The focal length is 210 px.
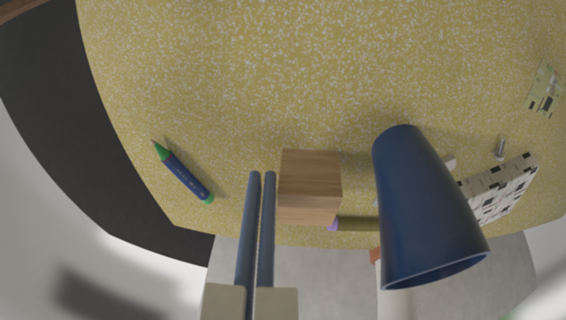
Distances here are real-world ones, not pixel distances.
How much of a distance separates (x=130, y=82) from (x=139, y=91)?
0.01m

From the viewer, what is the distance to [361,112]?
132 millimetres

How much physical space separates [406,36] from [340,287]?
2.225 feet

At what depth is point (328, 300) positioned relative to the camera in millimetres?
523

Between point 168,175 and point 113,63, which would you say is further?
point 168,175

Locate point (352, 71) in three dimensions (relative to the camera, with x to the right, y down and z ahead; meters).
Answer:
(0.042, -0.054, 0.111)

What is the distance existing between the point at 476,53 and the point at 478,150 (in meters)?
0.11

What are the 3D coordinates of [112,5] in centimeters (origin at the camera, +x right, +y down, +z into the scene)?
(-11.7, -10.7, 7.6)

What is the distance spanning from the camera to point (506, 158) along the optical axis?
0.453ft

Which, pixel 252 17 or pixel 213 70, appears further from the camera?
pixel 213 70

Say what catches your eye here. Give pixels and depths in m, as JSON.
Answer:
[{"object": "block", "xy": [309, 187], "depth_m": 0.136}, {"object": "bolt", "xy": [500, 151], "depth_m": 0.124}, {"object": "book", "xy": [498, 187], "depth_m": 0.137}, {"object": "cup", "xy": [421, 213], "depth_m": 0.082}, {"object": "marker", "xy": [183, 173], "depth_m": 0.183}]

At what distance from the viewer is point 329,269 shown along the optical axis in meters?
0.60

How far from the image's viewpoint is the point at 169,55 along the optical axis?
0.11 m

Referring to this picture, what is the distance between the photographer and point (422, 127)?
13.3 centimetres

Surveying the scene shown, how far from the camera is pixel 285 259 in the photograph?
61.3 centimetres

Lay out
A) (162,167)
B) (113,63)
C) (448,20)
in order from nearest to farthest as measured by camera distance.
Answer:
(448,20), (113,63), (162,167)

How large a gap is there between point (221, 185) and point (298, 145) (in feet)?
0.33

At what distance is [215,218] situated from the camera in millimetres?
272
